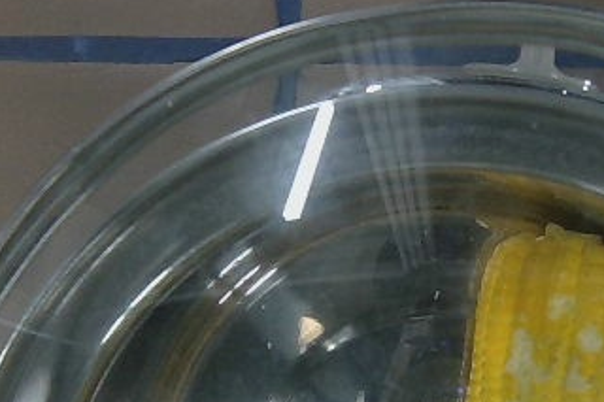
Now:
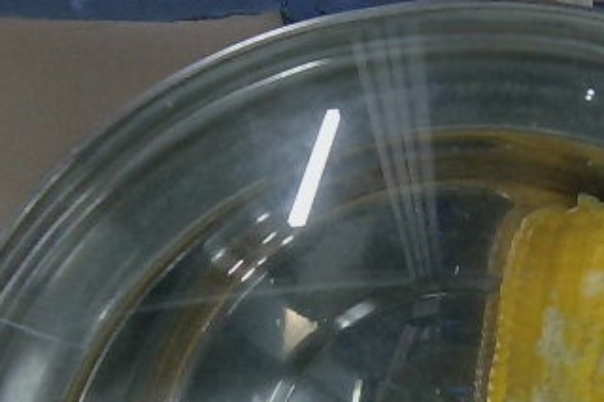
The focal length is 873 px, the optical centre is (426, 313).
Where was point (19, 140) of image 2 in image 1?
[25, 175]
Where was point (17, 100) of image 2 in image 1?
[24, 138]
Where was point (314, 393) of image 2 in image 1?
out of view
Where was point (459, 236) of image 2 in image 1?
[436, 264]
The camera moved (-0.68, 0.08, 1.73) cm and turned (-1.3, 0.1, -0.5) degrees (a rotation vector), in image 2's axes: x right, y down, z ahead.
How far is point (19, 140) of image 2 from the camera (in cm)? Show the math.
In image 1: (25, 175)
Lens distortion: small
Without the rotation = (25, 175) rotated by (1.3, -0.1, 0.5) degrees = (23, 151)
Parallax in y = 151 - 140 = 11 px
Pixels from centre = 151 - 313 = -162 px
Depth = (focal length * move down - pixels from centre * move ahead) / parallax = (873 * 0.08 - (-162) * 1.73) / 11 = (69.84 - (-280.26)) / 11 = 350.1 / 11 = 31.8 cm
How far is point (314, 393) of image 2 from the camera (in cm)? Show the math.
In image 1: out of view, so can't triangulate
Estimated depth ≈ 27.0 cm
